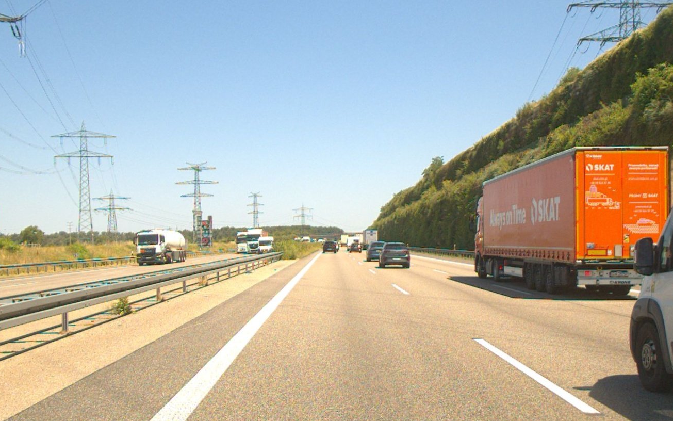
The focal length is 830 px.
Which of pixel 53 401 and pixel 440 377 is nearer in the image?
pixel 53 401

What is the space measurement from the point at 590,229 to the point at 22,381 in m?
15.5

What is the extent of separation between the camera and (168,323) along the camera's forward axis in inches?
615

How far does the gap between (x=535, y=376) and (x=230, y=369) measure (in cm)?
360

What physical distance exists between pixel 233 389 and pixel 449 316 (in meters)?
9.33

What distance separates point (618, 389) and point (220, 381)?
14.2 feet

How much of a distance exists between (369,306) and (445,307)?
71.5 inches

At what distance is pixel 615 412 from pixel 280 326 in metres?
8.44

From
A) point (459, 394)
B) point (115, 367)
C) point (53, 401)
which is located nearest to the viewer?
point (53, 401)

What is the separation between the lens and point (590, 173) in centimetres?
2125

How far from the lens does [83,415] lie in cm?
726

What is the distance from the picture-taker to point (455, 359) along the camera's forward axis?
10899mm

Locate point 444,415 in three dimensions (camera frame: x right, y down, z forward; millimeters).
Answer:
(963, 1745, 7386)

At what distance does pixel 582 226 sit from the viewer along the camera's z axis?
22.1m

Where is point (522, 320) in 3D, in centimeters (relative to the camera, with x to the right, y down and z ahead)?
(369, 209, 1644)

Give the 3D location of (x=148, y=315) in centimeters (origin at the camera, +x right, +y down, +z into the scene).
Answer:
(-397, 211, 1761)

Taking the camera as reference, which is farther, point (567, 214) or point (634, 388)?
point (567, 214)

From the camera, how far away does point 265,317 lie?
55.9 feet

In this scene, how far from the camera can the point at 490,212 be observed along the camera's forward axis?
34583 mm

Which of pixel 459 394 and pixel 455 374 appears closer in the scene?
pixel 459 394

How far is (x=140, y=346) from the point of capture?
12187mm

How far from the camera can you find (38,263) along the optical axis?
64.0m

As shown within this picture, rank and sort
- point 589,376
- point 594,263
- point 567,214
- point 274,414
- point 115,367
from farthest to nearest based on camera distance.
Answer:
point 567,214 → point 594,263 → point 115,367 → point 589,376 → point 274,414
